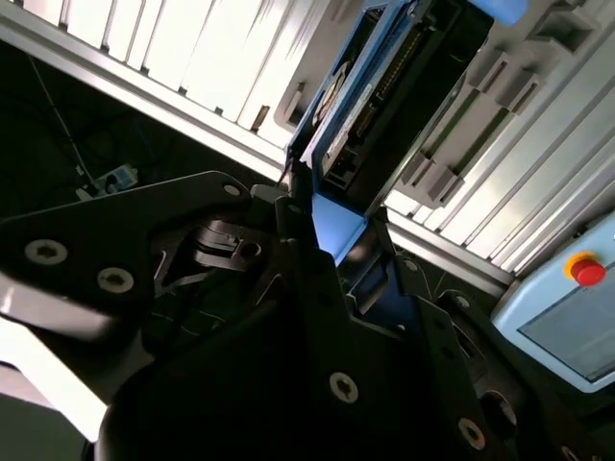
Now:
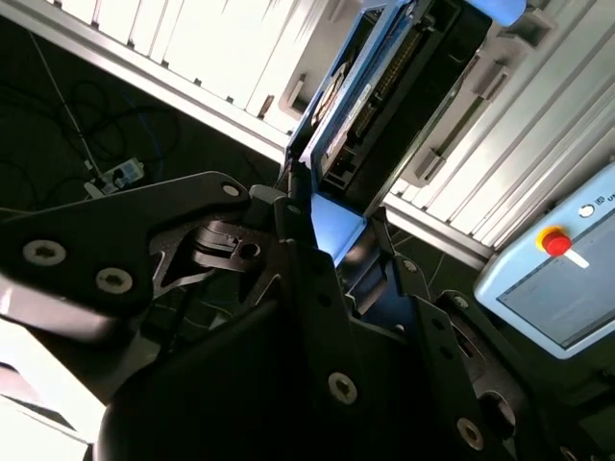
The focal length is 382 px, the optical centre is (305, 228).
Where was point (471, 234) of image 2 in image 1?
[489, 259]
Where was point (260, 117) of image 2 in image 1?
[254, 131]
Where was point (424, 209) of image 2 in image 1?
[437, 232]
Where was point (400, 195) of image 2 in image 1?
[410, 216]
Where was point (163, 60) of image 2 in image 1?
[143, 67]
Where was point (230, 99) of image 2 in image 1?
[219, 110]
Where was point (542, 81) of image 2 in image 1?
[575, 90]
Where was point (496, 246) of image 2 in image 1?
[516, 271]
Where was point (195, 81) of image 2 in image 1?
[179, 89]
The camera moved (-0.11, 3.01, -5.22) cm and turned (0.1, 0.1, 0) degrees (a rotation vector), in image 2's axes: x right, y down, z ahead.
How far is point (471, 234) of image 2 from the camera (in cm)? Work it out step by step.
In image 1: (489, 259)
Lens distortion: small
Corrected for the turn = (489, 259) rotated by (-0.1, -0.1, 0) degrees = (488, 260)
Disparity in y = 260 - 234 = 26 px
Pixels from centre = 260 - 228 = 32 px
Depth = (focal length * move down - pixels from centre * move ahead) / disparity = (382 * 3.01 - 32 * (-5.22)) / 26 = (1149.82 - (-167.04)) / 26 = 1316.86 / 26 = 50.6 cm
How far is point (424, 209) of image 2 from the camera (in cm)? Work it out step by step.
In image 1: (437, 232)
Lens distortion: small
Corrected for the turn = (437, 232) rotated by (-0.1, -0.1, 0) degrees = (436, 233)
Disparity in y = 233 - 209 = 24 px
Pixels from centre = 233 - 228 = 5 px
Depth = (focal length * move down - pixels from centre * move ahead) / disparity = (382 * 3.01 - 5 * (-5.22)) / 24 = (1149.82 - (-26.1)) / 24 = 1175.92 / 24 = 49.0 cm
